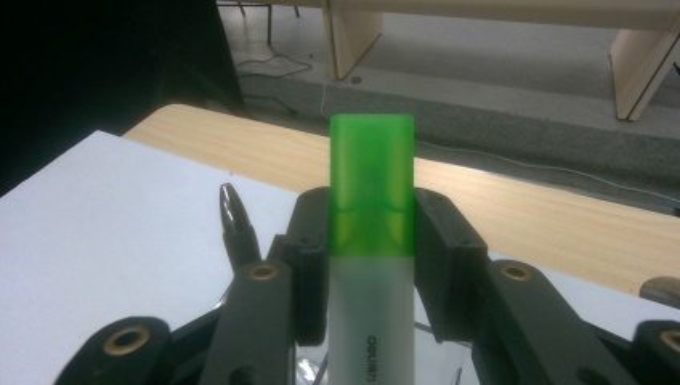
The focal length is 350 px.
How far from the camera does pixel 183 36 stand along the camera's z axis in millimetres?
1192

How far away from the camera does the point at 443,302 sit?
7.3 cm

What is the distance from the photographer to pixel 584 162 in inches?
48.62

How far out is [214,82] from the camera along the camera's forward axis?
1.322 m

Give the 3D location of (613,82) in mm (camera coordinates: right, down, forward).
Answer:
(1203, -484, 1521)

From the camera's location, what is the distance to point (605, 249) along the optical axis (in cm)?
26.2

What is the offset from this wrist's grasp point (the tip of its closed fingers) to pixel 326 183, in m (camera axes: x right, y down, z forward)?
(-0.022, -0.015, 0.226)

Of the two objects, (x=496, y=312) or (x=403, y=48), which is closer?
(x=496, y=312)

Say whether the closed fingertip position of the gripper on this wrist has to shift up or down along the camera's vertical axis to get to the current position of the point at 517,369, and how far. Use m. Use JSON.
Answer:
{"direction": "down", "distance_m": 0.020}

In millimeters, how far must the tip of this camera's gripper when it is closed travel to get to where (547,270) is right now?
184

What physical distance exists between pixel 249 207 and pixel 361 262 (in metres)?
0.232

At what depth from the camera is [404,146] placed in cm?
8.6

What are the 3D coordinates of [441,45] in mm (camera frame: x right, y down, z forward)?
(551, -792, 1873)

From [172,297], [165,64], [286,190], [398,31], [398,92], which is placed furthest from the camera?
[398,31]

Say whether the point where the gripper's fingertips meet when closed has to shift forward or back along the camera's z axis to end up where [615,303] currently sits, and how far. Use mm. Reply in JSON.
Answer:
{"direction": "forward", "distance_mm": 102}

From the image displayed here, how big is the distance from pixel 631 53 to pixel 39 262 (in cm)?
195.3

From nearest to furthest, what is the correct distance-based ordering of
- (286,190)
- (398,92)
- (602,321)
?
(602,321)
(286,190)
(398,92)

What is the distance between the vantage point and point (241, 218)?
0.120 metres

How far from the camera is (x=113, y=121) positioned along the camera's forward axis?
1133 mm

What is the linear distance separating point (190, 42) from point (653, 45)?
165.6 centimetres

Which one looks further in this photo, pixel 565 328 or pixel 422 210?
pixel 422 210

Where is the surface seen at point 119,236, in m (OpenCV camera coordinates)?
(-0.183, 0.037, 0.289)

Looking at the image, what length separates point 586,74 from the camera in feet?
5.218

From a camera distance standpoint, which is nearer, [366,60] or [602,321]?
[602,321]

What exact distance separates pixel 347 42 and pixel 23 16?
3.835 ft

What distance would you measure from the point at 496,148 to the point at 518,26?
3.621 feet

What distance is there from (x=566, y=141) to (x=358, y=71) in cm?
97.9
